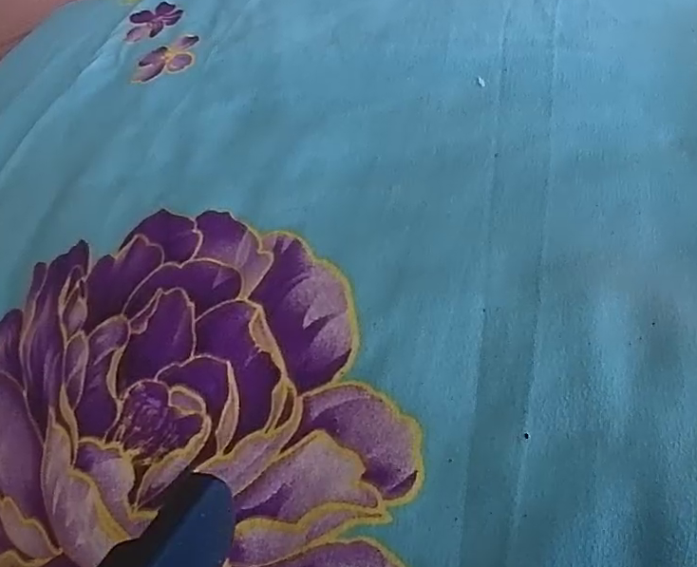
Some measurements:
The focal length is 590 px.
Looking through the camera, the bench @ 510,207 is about 18.8 centimetres away.
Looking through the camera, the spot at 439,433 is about 14.6 centimetres away.
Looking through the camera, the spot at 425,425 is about 14.8 centimetres away.
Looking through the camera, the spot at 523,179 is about 19.5 centimetres away.
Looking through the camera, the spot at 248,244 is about 20.2 centimetres away.
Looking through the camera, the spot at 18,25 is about 55.7 centimetres away.
